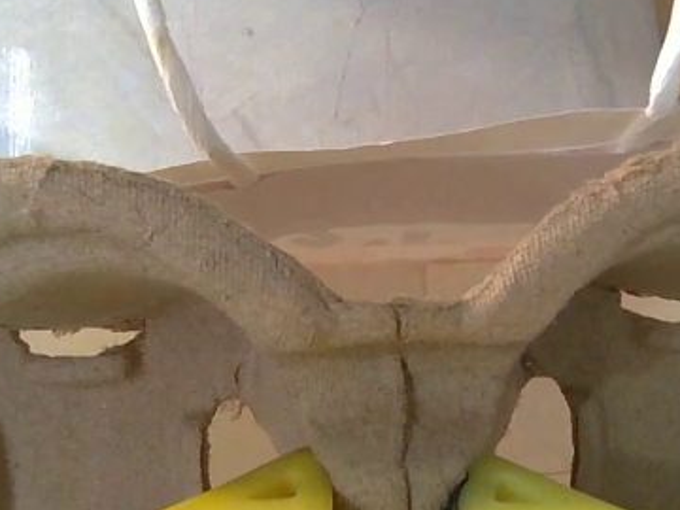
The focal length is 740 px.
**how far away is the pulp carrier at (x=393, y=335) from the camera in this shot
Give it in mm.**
Approx. 78 millimetres.

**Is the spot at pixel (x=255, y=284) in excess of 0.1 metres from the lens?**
No.

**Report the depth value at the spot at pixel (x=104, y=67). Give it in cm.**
Approx. 37.7 centimetres.

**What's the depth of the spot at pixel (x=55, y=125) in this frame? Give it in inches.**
Approx. 14.8 inches.

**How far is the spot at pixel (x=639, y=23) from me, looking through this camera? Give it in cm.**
Approx. 38.9 centimetres.

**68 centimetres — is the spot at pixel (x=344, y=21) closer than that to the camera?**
Yes.

